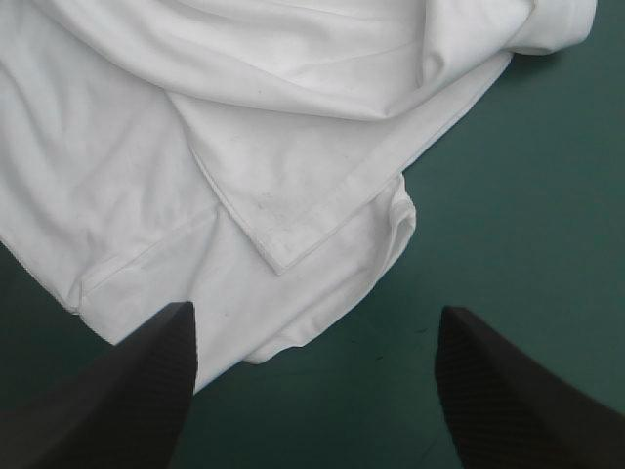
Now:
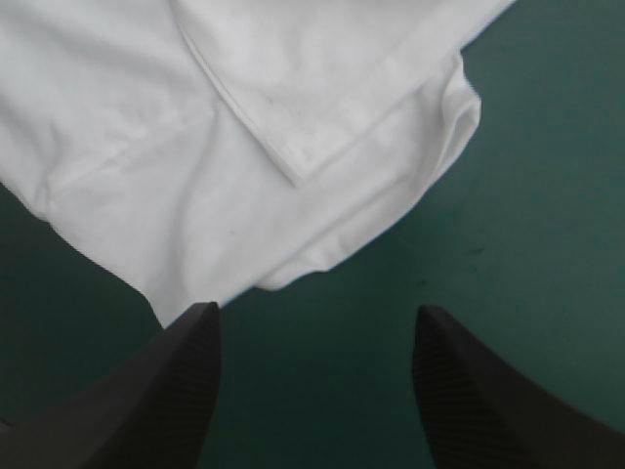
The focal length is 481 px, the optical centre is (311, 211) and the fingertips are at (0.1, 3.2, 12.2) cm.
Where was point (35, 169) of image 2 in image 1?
[71, 271]
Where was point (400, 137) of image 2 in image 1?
[360, 236]
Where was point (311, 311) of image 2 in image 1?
[289, 381]
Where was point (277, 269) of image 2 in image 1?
[262, 345]
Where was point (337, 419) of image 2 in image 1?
out of view
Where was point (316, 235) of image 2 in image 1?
[294, 316]
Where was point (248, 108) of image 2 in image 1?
[242, 212]
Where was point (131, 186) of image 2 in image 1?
[149, 280]
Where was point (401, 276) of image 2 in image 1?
[363, 351]
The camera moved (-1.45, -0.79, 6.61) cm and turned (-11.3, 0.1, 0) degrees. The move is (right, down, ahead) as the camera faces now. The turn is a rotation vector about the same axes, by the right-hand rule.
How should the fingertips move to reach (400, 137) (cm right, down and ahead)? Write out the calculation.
In image 1: (360, 236)
Lens distortion: small
Corrected for the turn = (360, 236) rotated by (11.3, -0.1, 0) degrees = (360, 141)
Disparity in x = 360 − 400 = -40 px
Pixels from centre = 360 − 311 = 49 px
Depth = (focal length × move right − pixels from centre × move ahead) / disparity = (481 × (-1.45) − 49 × 6.61) / (-40) = (-697.45 − 323.89) / (-40) = -1021.34 / (-40) = 25.5 cm
Right of the camera = (x − centre x) × depth / focal length = (400 − 311) × 25.5 / 481 = 4.7 cm
Down from the camera = (y − centre y) × depth / focal length = (137 − 211) × 25.5 / 481 = -3.9 cm
Offset = (right, down, depth) − fingertips = (4.7, -3.9, 25.5) − (0.1, 3.2, 12.2) = (4.6, -7.1, 13.3) cm
If I closed now, would that point be between the fingertips? no
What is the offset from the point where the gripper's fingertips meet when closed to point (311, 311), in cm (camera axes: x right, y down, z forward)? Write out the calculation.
In image 1: (289, 381)
Lens distortion: small
Corrected for the turn = (289, 381) rotated by (11.3, -0.1, 0) degrees = (289, 280)
Disparity in y = 280 − 311 = -31 px
Pixels from centre = 280 − 211 = 69 px
Depth = (focal length × move down − pixels from centre × move ahead) / disparity = (481 × (-0.79) − 69 × 6.61) / (-31) = (-379.99 − 456.09) / (-31) = -836.08 / (-31) = 27.0 cm
Right of the camera = (x − centre x) × depth / focal length = (311 − 311) × 27.0 / 481 = 0.0 cm
Down from the camera = (y − centre y) × depth / focal length = (311 − 211) × 27.0 / 481 = 5.6 cm
Offset = (right, down, depth) − fingertips = (0.0, 5.6, 27.0) − (0.1, 3.2, 12.2) = (-0.1, 2.4, 14.8) cm
If I closed now, would that point be between the fingertips? no
